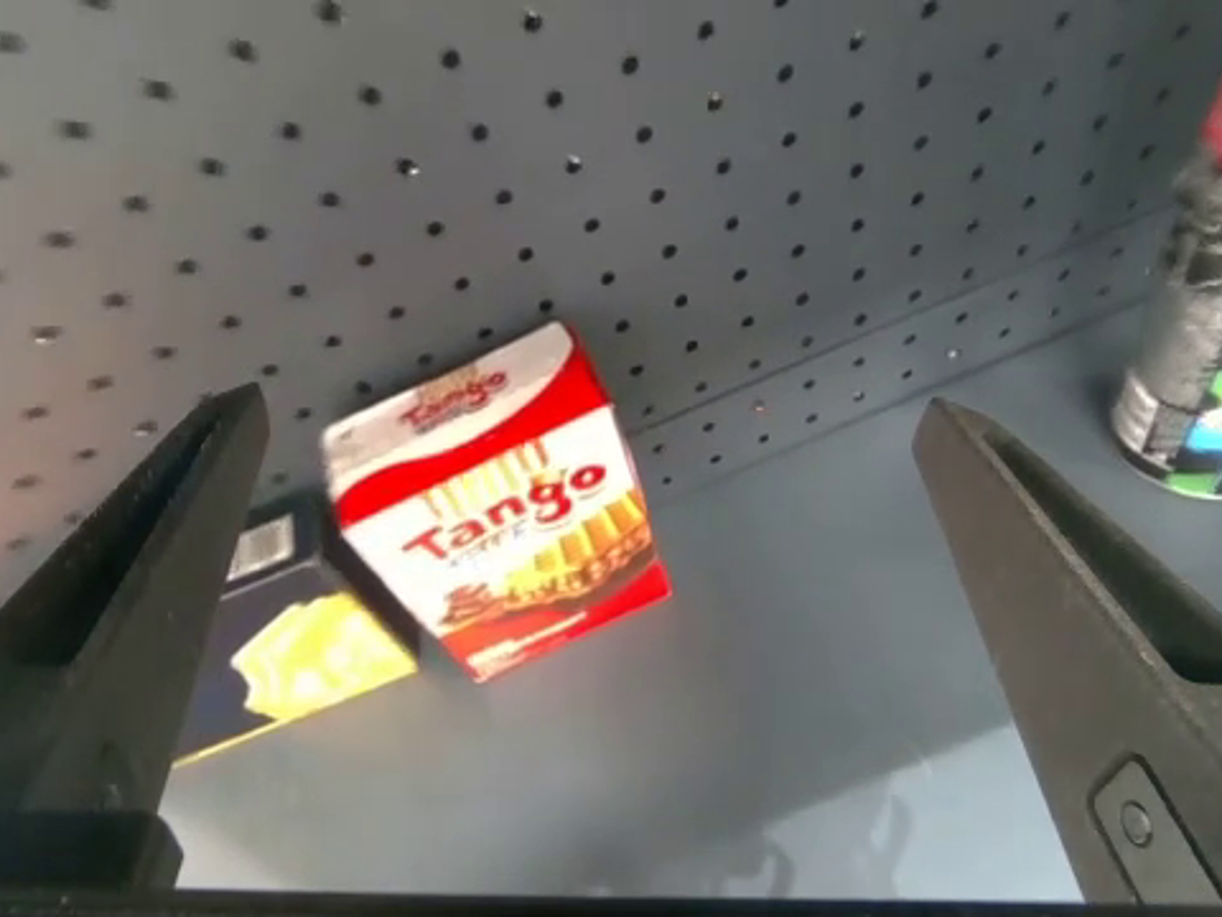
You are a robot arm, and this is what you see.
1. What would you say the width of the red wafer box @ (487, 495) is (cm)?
10 centimetres wide.
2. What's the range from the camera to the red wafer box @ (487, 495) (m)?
I'd estimate 0.29 metres.
